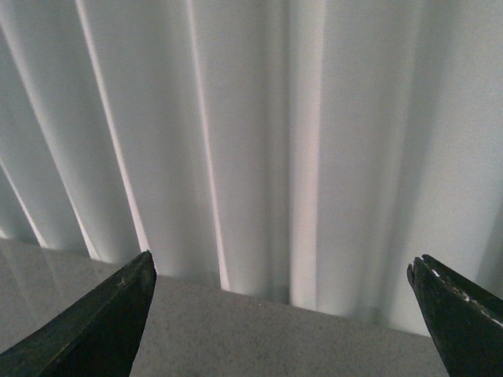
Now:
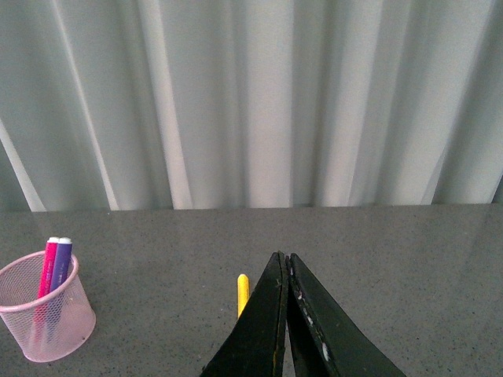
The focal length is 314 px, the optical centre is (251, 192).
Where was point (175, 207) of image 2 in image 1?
[294, 303]
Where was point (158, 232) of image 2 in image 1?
[271, 346]
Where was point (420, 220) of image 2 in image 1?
out of view
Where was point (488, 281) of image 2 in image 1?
out of view
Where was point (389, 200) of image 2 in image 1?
out of view
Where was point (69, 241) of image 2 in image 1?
out of view
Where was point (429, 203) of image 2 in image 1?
out of view
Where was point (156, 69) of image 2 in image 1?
[299, 154]
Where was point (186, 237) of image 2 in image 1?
[306, 365]
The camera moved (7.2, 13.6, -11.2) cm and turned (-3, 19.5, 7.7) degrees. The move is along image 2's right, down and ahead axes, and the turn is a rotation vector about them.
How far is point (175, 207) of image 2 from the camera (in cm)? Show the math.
In image 1: (294, 303)
Lens distortion: small
With the camera's turn undone = (294, 303) rotated by (3, -19.5, -7.7) degrees = (200, 286)
Disparity in y = 286 - 207 = 79 px
Pixels from centre = 286 - 192 = 94 px
Depth = (focal length * move down - pixels from centre * move ahead) / disparity = (314 * 13.6 - 94 * (-11.2)) / 79 = (4270.4 - (-1052.8)) / 79 = 5323.2 / 79 = 67.4 cm
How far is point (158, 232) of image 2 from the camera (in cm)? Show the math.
In image 1: (271, 346)
Lens distortion: small
With the camera's turn undone = (271, 346) rotated by (3, -19.5, -7.7) degrees = (183, 333)
Disparity in y = 333 - 232 = 101 px
Pixels from centre = 333 - 192 = 141 px
Depth = (focal length * move down - pixels from centre * move ahead) / disparity = (314 * 13.6 - 141 * (-11.2)) / 101 = (4270.4 - (-1579.2)) / 101 = 5849.6 / 101 = 57.9 cm
